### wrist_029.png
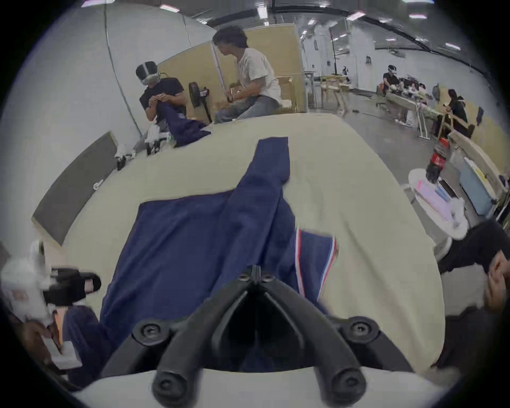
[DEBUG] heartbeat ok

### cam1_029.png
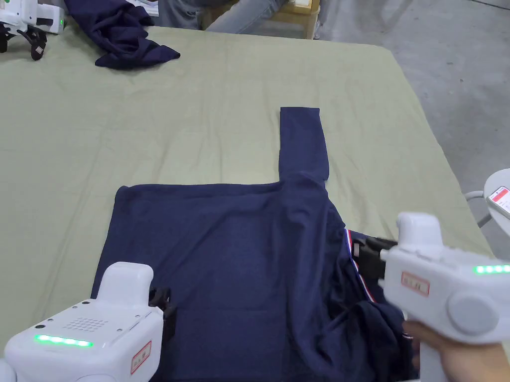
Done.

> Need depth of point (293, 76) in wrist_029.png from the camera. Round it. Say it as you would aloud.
fifty-two inches
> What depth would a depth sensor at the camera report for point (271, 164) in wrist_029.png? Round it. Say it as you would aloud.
seventeen inches
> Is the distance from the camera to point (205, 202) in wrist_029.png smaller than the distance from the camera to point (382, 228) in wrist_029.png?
no
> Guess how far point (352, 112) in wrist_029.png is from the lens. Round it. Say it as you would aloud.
eighty-six inches
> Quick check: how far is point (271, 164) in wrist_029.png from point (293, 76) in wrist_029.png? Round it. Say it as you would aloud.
sixty-seven inches
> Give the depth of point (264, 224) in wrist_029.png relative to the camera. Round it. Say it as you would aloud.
eleven inches
